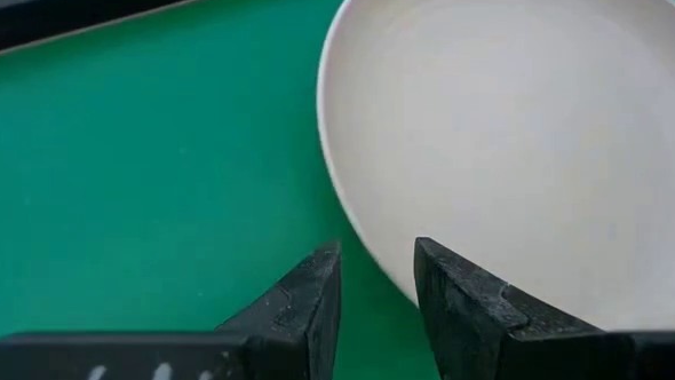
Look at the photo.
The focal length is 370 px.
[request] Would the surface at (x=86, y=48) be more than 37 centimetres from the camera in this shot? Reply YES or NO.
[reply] NO.
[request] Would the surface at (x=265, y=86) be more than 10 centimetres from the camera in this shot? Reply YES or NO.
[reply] YES.
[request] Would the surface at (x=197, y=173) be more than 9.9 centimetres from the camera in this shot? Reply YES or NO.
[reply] YES.
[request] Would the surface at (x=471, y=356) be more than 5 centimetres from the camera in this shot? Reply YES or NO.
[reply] YES.
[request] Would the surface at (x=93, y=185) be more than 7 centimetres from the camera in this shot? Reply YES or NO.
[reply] YES.
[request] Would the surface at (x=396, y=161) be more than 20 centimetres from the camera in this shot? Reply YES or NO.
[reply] NO.
